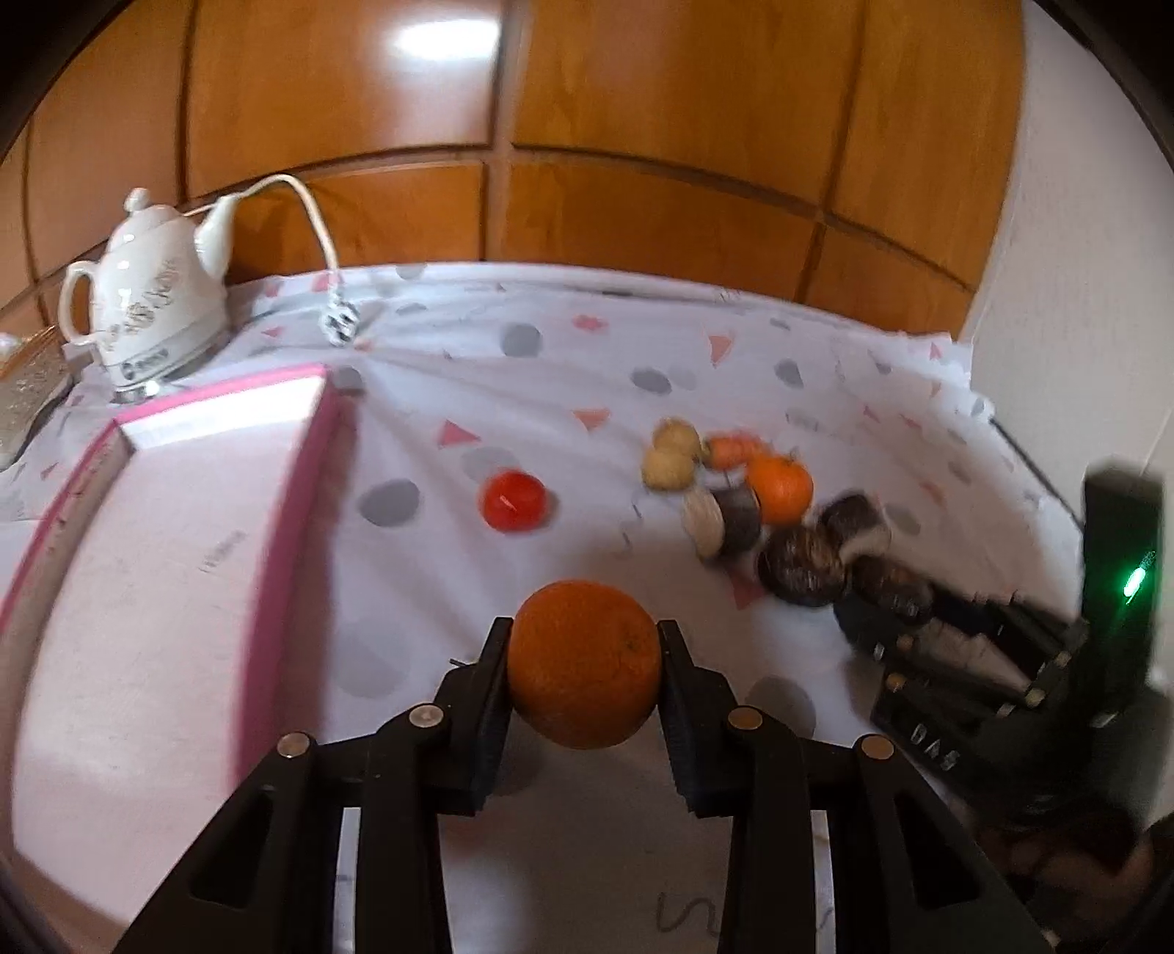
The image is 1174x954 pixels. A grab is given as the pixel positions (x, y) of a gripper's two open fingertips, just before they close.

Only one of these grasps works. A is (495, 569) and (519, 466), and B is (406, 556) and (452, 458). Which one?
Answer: A

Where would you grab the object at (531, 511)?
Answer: [[440, 511], [585, 512]]

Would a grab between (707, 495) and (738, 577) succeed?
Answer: Yes

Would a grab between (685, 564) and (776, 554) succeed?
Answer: No

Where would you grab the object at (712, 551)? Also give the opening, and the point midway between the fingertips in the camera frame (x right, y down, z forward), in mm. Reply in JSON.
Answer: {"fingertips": [[691, 486], [744, 585]], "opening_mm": 62, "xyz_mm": [60, 9, 197]}

